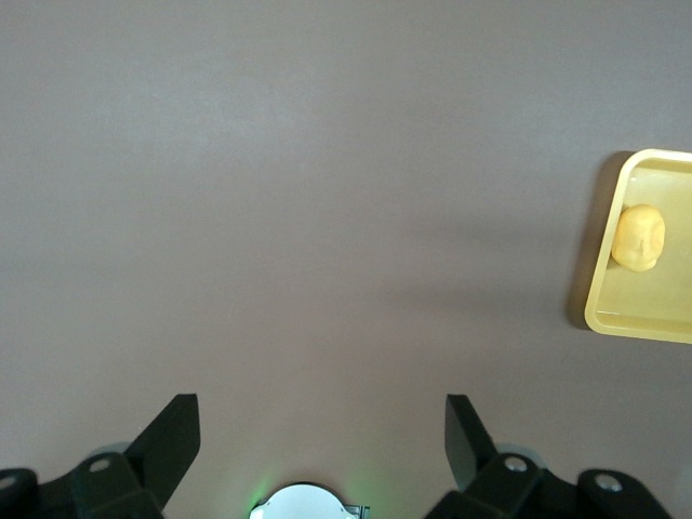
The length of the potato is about 0.089 meters.
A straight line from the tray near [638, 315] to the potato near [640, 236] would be 0.139 meters long.
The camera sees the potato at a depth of 0.553 meters.
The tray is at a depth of 0.621 meters.
